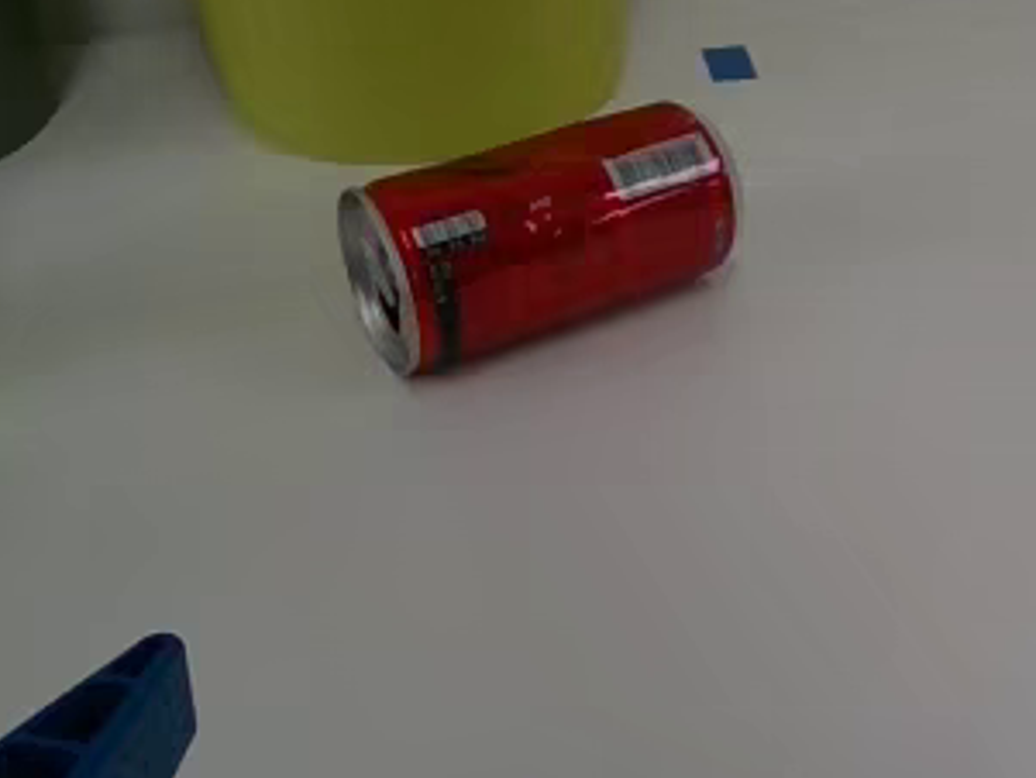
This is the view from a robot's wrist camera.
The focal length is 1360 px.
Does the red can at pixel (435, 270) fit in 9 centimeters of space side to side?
yes
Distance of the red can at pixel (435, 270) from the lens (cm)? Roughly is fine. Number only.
35
